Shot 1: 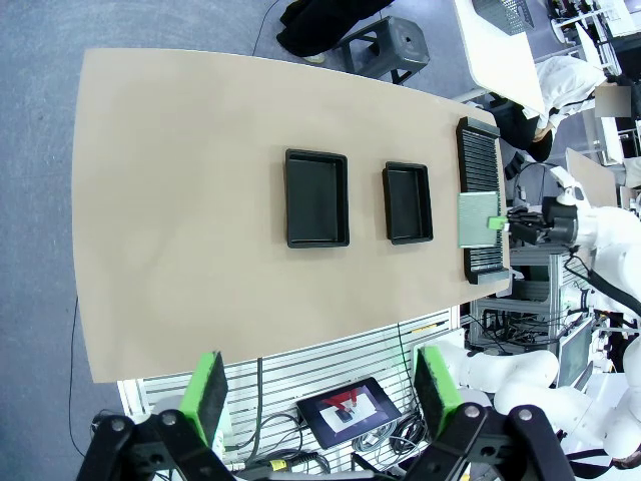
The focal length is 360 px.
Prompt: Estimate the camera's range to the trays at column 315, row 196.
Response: Approx. 729 mm

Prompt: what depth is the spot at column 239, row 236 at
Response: Approx. 649 mm

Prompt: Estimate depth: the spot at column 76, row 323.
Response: Approx. 1192 mm

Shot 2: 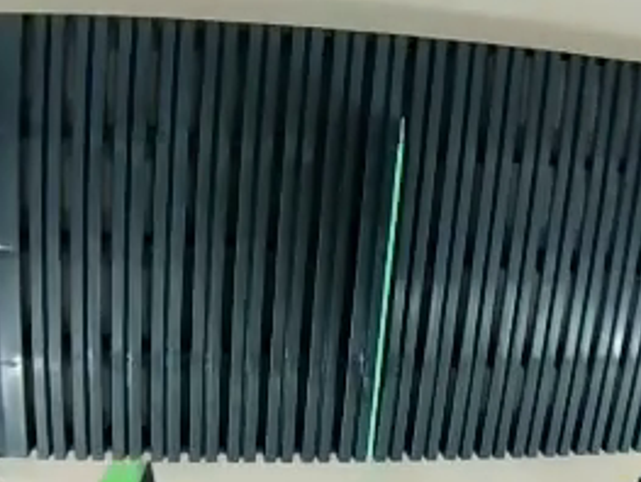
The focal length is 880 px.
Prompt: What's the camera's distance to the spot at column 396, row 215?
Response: Approx. 338 mm

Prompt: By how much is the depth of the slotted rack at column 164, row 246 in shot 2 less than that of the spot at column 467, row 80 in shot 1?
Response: 2131 mm

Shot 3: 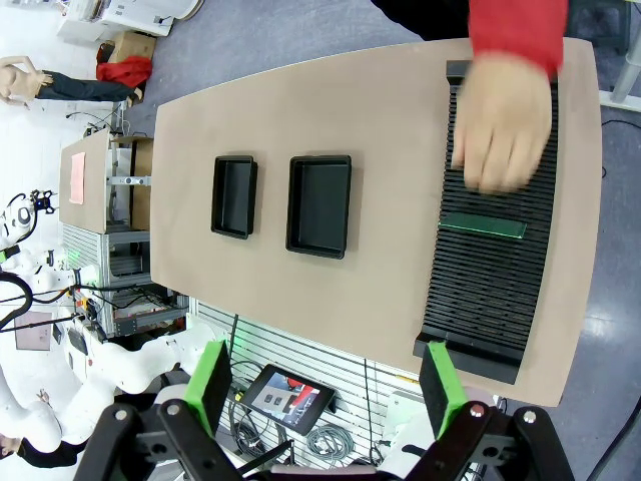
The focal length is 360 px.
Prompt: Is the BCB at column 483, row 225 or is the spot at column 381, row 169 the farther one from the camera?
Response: The spot at column 381, row 169

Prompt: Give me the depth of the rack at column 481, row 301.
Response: Approx. 515 mm

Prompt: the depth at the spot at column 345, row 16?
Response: Approx. 1566 mm

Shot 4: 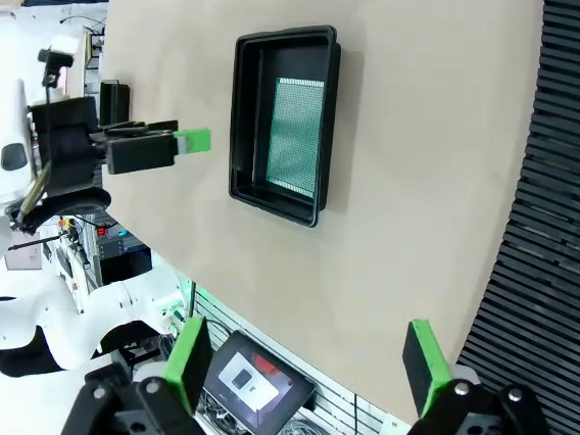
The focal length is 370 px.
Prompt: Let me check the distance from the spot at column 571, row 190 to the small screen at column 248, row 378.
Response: Approx. 671 mm

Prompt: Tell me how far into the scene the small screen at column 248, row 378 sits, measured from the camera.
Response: Approx. 695 mm

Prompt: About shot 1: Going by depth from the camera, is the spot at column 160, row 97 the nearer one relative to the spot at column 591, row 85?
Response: Yes

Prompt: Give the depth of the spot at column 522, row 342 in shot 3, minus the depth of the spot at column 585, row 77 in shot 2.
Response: 145 mm

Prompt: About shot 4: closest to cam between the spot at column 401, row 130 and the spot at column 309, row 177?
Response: The spot at column 401, row 130

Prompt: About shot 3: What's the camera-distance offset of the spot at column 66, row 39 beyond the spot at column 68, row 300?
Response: Approx. 356 mm

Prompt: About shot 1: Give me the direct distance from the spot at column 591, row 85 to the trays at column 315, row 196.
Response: Approx. 2247 mm

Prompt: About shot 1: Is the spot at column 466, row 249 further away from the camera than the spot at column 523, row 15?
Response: No

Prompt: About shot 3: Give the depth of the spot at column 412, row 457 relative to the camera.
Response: Approx. 589 mm

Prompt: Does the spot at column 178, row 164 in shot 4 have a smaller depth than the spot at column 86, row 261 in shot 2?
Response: No

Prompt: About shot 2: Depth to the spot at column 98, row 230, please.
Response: Approx. 322 mm

